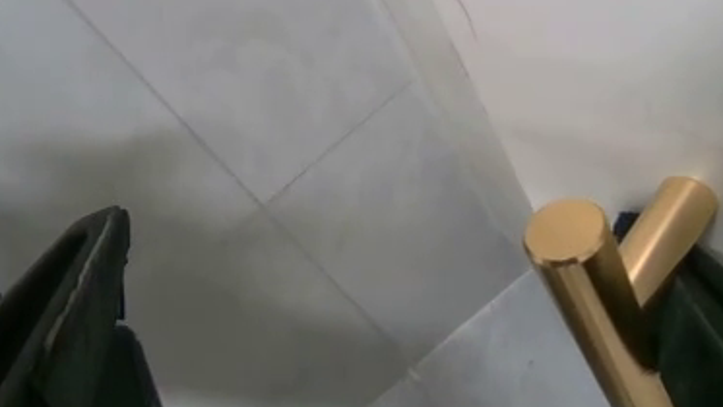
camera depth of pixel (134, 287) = 747 mm
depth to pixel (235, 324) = 813 mm
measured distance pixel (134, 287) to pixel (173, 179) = 149 mm
